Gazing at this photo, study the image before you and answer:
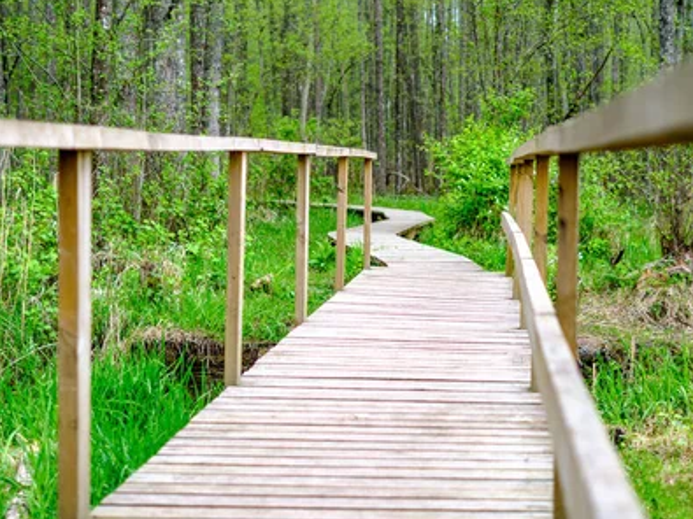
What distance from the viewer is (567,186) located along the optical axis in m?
2.82

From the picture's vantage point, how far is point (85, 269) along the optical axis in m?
2.72

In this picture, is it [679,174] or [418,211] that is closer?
[679,174]

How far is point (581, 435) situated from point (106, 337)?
16.8 ft

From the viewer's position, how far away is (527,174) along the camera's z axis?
22.6 feet

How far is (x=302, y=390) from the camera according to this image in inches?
182

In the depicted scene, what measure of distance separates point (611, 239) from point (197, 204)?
4060 millimetres

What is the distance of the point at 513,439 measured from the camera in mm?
3840

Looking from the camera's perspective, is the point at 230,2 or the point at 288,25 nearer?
the point at 230,2

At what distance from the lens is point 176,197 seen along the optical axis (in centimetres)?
912

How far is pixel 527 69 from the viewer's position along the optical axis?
25157mm

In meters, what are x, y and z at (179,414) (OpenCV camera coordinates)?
(-0.80, 0.74, 5.10)

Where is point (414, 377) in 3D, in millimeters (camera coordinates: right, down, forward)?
(316, 546, 4926)

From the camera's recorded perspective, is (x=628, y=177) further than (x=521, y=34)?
No

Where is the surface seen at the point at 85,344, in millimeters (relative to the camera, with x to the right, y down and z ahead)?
(-670, 218, 2732)

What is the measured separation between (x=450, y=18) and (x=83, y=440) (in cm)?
3105

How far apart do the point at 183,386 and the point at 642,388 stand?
7.97 ft

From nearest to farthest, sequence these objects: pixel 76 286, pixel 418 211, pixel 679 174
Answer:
pixel 76 286, pixel 679 174, pixel 418 211

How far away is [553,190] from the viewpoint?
444 inches

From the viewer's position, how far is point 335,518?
293 centimetres

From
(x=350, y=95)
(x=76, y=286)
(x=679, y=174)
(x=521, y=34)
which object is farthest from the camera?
(x=350, y=95)

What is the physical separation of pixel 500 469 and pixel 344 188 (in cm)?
456

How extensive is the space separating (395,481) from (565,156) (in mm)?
1140
